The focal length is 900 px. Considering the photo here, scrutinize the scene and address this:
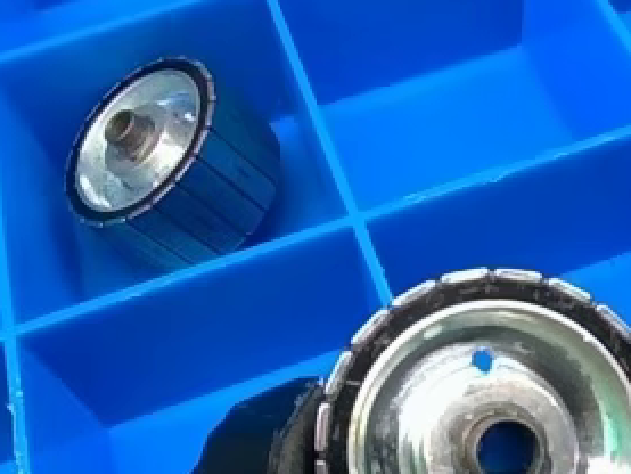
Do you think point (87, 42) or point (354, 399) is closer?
point (354, 399)

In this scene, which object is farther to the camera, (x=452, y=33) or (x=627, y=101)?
(x=452, y=33)

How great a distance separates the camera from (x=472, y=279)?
0.097m

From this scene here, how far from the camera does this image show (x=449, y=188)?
0.131 m

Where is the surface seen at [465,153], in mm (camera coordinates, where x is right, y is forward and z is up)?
(30, 177, 16)

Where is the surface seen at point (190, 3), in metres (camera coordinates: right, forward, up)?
(-0.022, 0.164, 0.041)

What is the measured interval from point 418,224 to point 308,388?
0.037 metres

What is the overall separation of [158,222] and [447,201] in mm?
50

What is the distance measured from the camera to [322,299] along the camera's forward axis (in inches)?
5.60

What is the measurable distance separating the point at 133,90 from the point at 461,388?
0.095m

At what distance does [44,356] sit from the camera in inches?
5.19

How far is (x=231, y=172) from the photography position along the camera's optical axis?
155mm

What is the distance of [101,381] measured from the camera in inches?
5.59

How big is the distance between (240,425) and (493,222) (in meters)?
0.060

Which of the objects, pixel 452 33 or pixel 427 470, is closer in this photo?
pixel 427 470

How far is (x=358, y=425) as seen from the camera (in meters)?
0.096

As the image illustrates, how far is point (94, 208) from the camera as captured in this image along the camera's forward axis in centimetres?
15.7

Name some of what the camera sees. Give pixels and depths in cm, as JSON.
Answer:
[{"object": "metal roller", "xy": [495, 454], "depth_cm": 9.5}]
